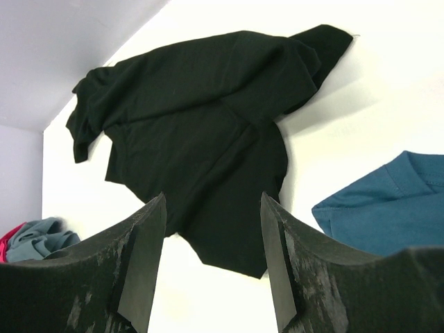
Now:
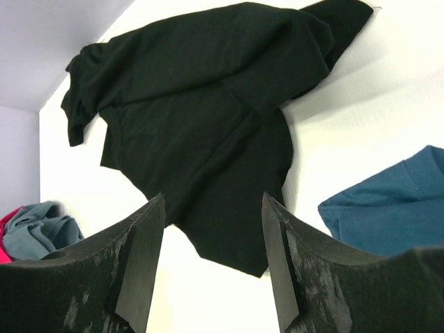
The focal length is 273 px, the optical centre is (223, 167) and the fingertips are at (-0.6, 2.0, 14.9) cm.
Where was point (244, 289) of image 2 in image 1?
[244, 291]
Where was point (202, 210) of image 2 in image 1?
[204, 218]
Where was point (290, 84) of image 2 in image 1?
[283, 100]
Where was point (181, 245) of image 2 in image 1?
[184, 252]
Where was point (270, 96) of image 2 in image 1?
[266, 110]
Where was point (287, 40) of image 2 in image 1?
[280, 62]
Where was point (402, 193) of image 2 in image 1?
[384, 193]
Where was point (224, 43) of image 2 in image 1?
[223, 66]
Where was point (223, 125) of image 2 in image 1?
[223, 138]
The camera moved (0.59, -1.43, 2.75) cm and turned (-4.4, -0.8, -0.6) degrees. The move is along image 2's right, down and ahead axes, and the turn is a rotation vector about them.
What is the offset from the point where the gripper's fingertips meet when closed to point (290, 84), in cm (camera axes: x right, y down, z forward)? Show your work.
In image 1: (283, 100)
Lens distortion: small
Without the rotation = (283, 100) rotated by (4.4, 0.8, 0.6) degrees = (289, 78)
Disparity in y = 78 − 84 = -6 px, too small to triangulate
Depth ≈ 24.0 cm
Right of the camera = (x − centre x) × depth / focal length = (290 − 223) × 24.0 / 273 = 5.9 cm
Down from the camera = (y − centre y) × depth / focal length = (84 − 167) × 24.0 / 273 = -7.3 cm
Offset = (right, down, depth) − fingertips = (5.9, -7.3, 24.0) − (-0.6, 2.0, 14.9) = (6.5, -9.3, 9.1) cm
Between the fingers? no
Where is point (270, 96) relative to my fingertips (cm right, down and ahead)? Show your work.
In image 1: (266, 110)
Lens distortion: small
Without the rotation = (266, 110) rotated by (4.4, 0.8, 0.6) degrees = (272, 88)
Disparity in y = 88 − 96 = -8 px, too small to triangulate
Depth ≈ 26.1 cm
Right of the camera = (x − centre x) × depth / focal length = (270 − 223) × 26.1 / 273 = 4.5 cm
Down from the camera = (y − centre y) × depth / focal length = (96 − 167) × 26.1 / 273 = -6.8 cm
Offset = (right, down, depth) − fingertips = (4.5, -6.8, 26.1) − (-0.6, 2.0, 14.9) = (5.1, -8.8, 11.2) cm
Between the fingers? no
